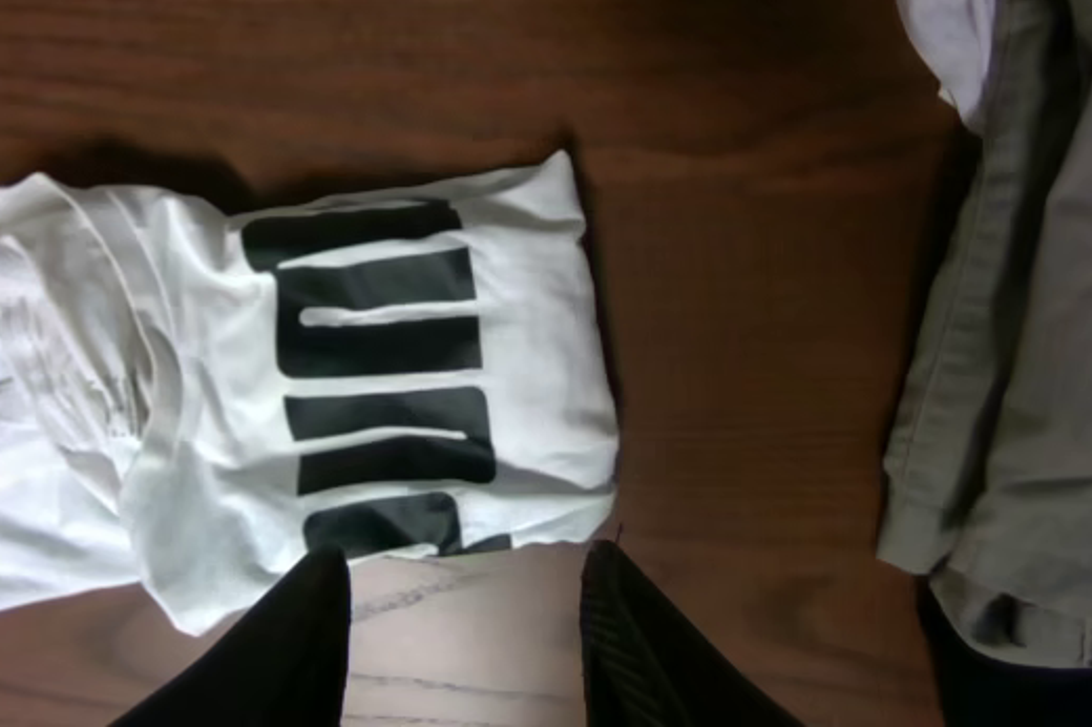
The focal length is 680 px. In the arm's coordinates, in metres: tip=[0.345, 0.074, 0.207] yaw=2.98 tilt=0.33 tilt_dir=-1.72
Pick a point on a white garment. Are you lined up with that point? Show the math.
White garment: pixel (259, 398)
Going straight down, the gripper lands at: (470, 386)
Offset right in the picture ≈ -0.086 m
Offset up in the picture ≈ -0.005 m
Picture right, in the arm's axes = (cos(yaw), sin(yaw)) = (cos(2.98), sin(2.98)) = (-0.987, 0.161)
Picture up, in the arm's axes = (-sin(yaw), cos(yaw)) = (-0.161, -0.987)
Move = offset right · picture right + offset up · picture up = -0.086 · (-0.987, 0.161) + (-0.005) · (-0.161, -0.987) = (0.086, -0.009) m
New position = tip + move = (0.345, 0.074) + (0.086, -0.009) = (0.431, 0.065) m
Distance to move = √(0.086² + (-0.009)²) = 0.086 m
Lined up (within 0.02 m)? 0.086 ≥ 0.02, so no
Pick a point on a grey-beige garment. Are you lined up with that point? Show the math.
Grey-beige garment: pixel (1015, 444)
Going straight down, the gripper lands at: (470, 386)
Offset right in the picture ≈ 0.213 m
Offset up in the picture ≈ -0.020 m
Picture right, in the arm's axes = (cos(yaw), sin(yaw)) = (cos(2.98), sin(2.98)) = (-0.987, 0.161)
Picture up, in the arm's axes = (-sin(yaw), cos(yaw)) = (-0.161, -0.987)
Move = offset right · picture right + offset up · picture up = 0.213 · (-0.987, 0.161) + (-0.020) · (-0.161, -0.987) = (-0.207, 0.054) m
New position = tip + move = (0.345, 0.074) + (-0.207, 0.054) = (0.138, 0.128) m
Distance to move = √((-0.207)² + 0.054²) = 0.214 m
Lined up (within 0.02 m)? 0.214 ≥ 0.02, so no
